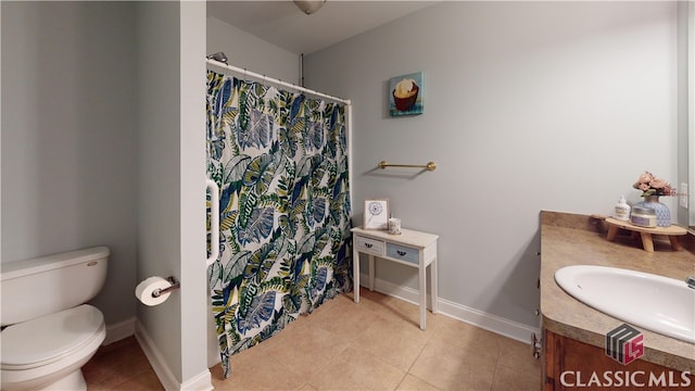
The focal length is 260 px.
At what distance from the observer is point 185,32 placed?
1.22 m

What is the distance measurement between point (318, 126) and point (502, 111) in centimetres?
138

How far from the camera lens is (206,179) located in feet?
4.41

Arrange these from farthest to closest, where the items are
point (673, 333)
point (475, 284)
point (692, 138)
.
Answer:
1. point (475, 284)
2. point (692, 138)
3. point (673, 333)

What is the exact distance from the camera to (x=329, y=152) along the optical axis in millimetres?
2342

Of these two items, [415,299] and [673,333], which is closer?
[673,333]

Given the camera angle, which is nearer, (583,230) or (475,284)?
(583,230)

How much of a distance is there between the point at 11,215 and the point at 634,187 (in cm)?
331

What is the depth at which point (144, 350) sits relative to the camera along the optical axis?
5.52 ft

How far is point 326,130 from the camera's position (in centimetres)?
231

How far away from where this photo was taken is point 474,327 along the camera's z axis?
1.95 meters

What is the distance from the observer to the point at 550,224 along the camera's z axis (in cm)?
165

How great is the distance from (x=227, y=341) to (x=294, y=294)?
58 cm

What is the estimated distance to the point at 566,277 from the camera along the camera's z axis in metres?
0.91

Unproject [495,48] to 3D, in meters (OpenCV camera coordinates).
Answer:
(1.02, -1.02, 1.80)

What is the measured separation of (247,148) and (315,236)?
3.02 feet

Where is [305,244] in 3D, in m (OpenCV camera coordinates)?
(-0.34, 0.40, 2.14)

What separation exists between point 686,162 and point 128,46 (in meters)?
3.31

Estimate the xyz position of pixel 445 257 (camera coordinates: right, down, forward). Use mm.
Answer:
(791, 502, 2102)

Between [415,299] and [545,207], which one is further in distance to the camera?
[415,299]

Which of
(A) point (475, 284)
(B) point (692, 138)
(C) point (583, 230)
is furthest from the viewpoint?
(A) point (475, 284)

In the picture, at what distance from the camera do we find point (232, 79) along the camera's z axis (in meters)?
1.58

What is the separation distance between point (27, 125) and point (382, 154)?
2.30 metres
